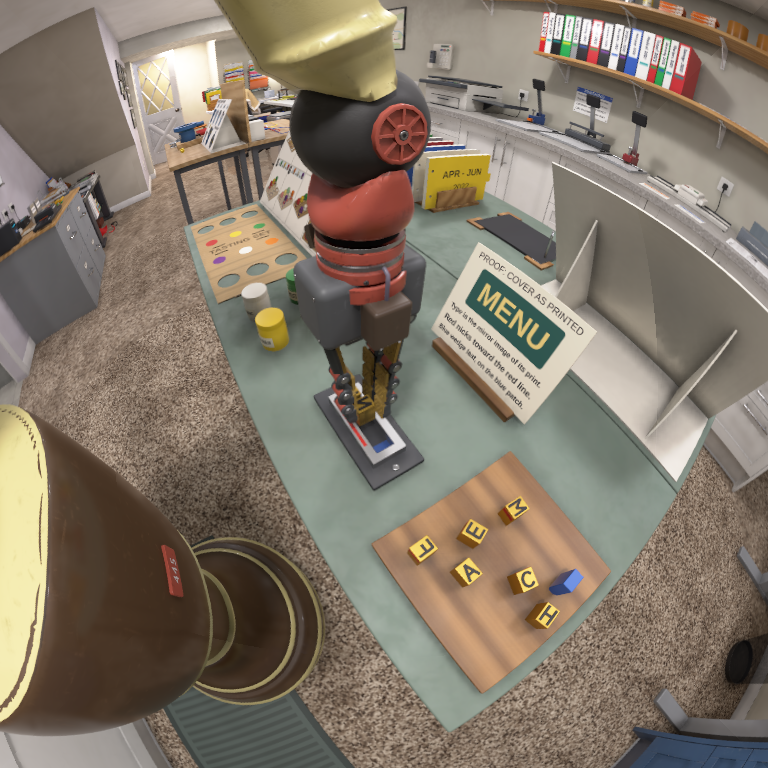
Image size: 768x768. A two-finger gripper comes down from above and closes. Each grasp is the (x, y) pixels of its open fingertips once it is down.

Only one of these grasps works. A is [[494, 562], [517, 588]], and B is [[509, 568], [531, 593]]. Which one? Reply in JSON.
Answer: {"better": "B", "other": "finger_hits_object"}

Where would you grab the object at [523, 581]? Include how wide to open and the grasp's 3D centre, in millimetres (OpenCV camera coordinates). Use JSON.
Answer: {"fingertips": [[509, 559], [528, 605]], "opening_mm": 55, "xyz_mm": [138, 202, 298]}

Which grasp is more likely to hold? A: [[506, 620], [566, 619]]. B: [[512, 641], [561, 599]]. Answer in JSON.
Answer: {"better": "A", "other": "blocked"}

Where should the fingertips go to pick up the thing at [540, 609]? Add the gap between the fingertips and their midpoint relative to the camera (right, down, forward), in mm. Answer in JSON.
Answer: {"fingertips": [[522, 604], [555, 626]], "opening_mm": 47, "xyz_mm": [157, 234, 274]}

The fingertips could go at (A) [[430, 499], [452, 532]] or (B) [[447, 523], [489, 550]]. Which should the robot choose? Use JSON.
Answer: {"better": "B", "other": "finger_hits_object"}

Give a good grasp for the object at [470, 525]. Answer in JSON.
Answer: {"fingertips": [[452, 525], [487, 545]]}

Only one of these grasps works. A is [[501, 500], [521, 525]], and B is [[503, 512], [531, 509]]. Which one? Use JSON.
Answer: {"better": "A", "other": "finger_hits_object"}

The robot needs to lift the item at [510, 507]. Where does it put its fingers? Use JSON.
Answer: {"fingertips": [[495, 496], [525, 530]]}

